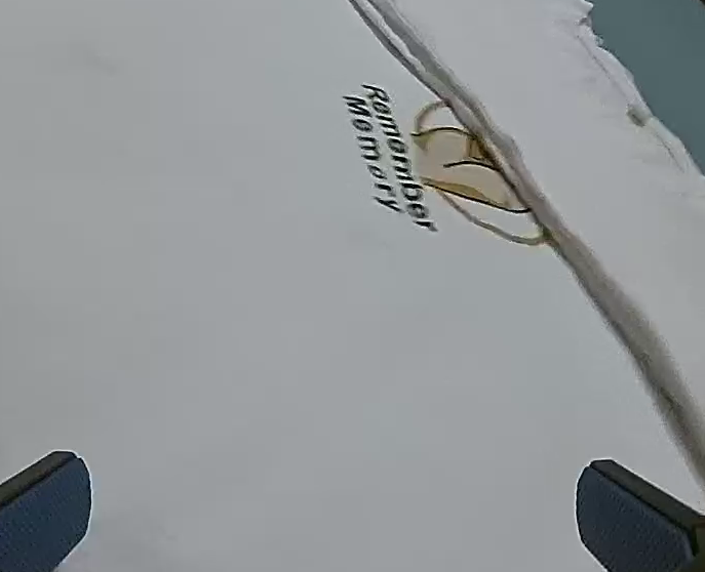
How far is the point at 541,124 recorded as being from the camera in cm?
36.5

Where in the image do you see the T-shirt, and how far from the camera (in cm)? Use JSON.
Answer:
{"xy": [118, 219], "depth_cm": 21.6}

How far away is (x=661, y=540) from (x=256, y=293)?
0.497 feet

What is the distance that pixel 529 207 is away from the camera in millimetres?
333

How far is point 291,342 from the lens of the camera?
0.227 metres

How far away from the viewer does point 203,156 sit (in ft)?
0.807

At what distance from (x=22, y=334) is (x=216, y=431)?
5.7 centimetres

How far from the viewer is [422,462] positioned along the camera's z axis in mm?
229

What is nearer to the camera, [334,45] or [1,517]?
[1,517]

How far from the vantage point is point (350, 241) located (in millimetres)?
261

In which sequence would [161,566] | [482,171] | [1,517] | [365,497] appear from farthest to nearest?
[482,171] > [365,497] > [161,566] > [1,517]

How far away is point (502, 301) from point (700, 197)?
24.3 centimetres

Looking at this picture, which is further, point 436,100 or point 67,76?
point 436,100

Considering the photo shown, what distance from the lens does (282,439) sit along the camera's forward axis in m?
0.208

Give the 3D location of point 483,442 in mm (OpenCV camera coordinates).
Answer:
(43, 52, 247)

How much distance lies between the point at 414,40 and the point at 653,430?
0.206 m

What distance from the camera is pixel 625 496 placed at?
0.116m

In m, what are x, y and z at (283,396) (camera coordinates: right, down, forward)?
(-0.020, 0.031, 0.216)
